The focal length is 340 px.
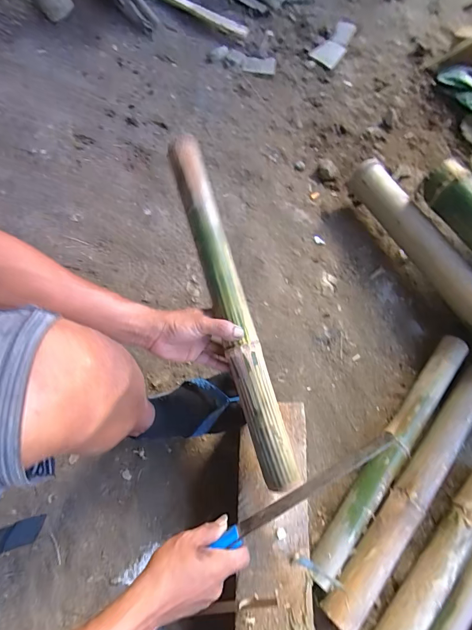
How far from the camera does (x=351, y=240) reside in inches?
32.27

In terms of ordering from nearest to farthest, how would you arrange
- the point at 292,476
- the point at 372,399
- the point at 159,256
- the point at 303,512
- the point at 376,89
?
1. the point at 292,476
2. the point at 303,512
3. the point at 372,399
4. the point at 159,256
5. the point at 376,89

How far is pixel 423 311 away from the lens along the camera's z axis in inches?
29.36

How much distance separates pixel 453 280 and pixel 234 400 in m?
0.50

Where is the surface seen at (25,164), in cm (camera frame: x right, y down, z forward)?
(-49.4, -35.2, 79.1)

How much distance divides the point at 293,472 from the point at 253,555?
144 millimetres

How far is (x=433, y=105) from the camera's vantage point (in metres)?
1.02

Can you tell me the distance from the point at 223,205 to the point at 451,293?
530mm

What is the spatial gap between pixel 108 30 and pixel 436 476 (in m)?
1.42

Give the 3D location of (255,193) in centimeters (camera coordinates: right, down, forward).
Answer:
(4.9, -30.3, 85.3)

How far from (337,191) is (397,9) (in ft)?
3.04

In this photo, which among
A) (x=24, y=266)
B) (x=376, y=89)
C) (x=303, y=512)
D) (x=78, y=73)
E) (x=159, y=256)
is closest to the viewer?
(x=24, y=266)

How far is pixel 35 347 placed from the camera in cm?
18.3

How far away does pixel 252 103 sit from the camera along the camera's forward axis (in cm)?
99.1

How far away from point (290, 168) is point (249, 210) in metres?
0.19

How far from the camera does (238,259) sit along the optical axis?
0.76 metres

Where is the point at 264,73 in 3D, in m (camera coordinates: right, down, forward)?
(0.086, -0.740, 1.048)

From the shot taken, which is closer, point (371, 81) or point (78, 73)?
point (78, 73)

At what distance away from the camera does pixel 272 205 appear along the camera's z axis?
2.721ft

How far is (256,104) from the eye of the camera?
3.256 feet

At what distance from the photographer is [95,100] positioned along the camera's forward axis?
0.91 metres

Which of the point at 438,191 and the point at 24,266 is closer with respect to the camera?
the point at 24,266
